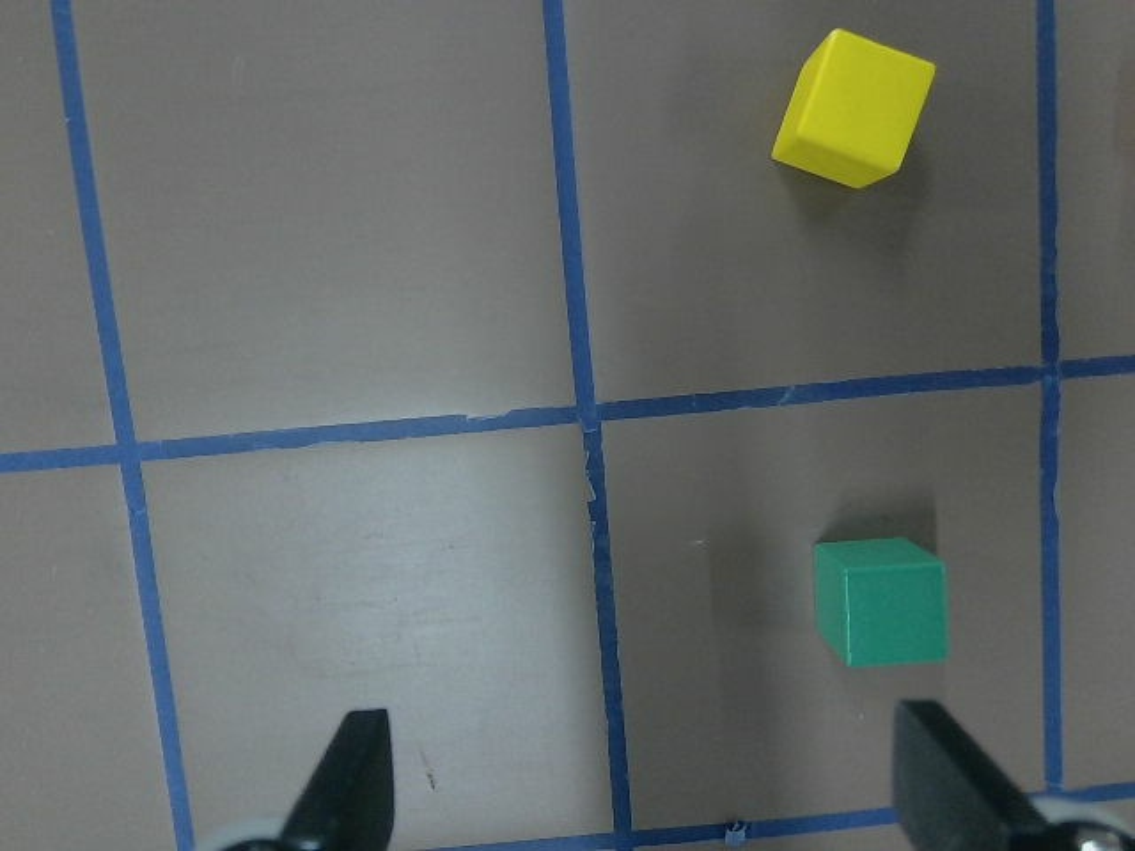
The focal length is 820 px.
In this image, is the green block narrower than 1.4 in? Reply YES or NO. NO
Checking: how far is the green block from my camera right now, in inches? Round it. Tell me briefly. Approximately 15 in.
